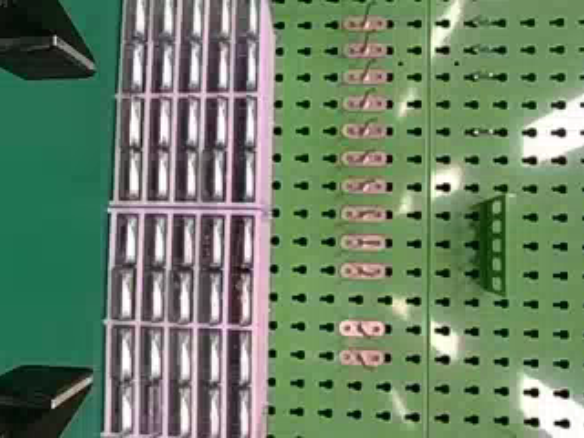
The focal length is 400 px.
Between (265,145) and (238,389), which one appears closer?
(238,389)

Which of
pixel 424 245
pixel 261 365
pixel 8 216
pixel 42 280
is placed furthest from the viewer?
pixel 424 245

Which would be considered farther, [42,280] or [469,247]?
[469,247]

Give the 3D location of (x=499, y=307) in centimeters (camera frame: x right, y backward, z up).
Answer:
(35.3, -67.4, -15.1)

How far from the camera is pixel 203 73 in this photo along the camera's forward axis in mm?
569

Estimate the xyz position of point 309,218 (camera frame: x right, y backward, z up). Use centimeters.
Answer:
(3.0, -70.3, 0.1)

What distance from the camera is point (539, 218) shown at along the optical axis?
68.1 cm

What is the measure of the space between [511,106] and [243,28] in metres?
0.480

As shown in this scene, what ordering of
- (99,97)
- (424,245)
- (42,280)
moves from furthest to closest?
(424,245)
(99,97)
(42,280)

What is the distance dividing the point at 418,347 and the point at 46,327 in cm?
56.0

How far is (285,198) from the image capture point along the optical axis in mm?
708

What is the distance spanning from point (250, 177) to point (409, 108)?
334 mm

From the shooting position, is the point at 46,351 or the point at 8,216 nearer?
the point at 8,216

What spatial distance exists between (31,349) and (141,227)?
20.5cm

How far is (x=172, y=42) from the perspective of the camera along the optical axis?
572 millimetres

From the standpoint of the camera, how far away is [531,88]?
27.40 inches

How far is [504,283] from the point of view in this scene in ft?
2.033

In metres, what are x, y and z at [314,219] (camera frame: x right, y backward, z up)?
(0.040, -0.703, -0.002)

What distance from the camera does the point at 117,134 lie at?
1.879 ft

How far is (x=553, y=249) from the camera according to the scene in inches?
26.57

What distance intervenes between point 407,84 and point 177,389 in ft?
2.056

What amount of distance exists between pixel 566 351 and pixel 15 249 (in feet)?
2.671

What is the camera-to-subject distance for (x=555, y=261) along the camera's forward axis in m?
0.674
